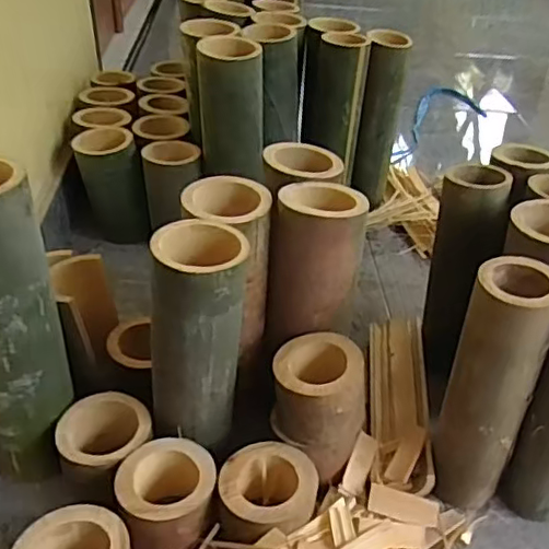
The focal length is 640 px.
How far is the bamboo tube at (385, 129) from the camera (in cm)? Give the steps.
Edges: (392, 29), (372, 208)
Physical size ~ 30.2 cm
Size in the image = sqrt((392 - 372)**2 + (208 - 29)**2) = 180 px
Distance = focal length * physical size / size in the image = 640 * 30.2 / 180 = 107.4 cm
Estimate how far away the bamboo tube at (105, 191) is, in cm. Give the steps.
Edges: (98, 126), (133, 243)
Physical size ~ 19.2 cm
Size in the image = sqrt((133 - 98)**2 + (243 - 126)**2) = 122 px
Distance = focal length * physical size / size in the image = 640 * 19.2 / 122 = 100.7 cm
